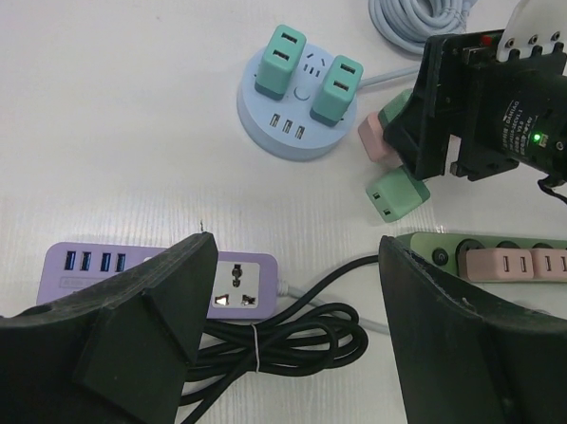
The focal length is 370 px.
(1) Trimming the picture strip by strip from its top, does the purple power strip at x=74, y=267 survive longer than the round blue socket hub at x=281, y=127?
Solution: yes
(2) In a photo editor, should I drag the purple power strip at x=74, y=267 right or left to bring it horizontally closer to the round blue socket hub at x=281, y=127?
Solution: right
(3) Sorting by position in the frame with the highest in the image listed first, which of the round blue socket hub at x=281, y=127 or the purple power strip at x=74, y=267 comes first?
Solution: the round blue socket hub
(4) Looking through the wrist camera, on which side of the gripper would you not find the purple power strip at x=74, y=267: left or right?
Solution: right
